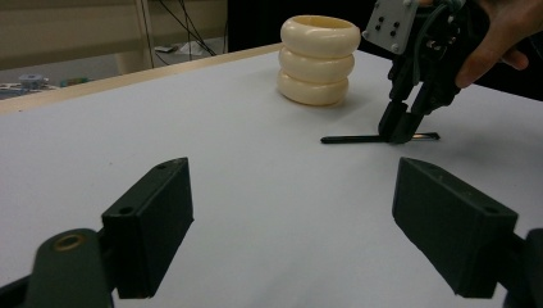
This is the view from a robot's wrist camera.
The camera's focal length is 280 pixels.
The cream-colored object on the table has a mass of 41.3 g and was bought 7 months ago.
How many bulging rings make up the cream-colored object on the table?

It has three bulging rings.

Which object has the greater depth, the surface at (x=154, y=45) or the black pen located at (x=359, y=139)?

surface at (x=154, y=45)

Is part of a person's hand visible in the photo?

Yes, at the upper right.

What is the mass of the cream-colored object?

The cream-colored object has a mass of 41.3 g.

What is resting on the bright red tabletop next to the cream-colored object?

The tabletop is white, not bright red, and a thin dark pen-like object rests on it near the cream-colored object.

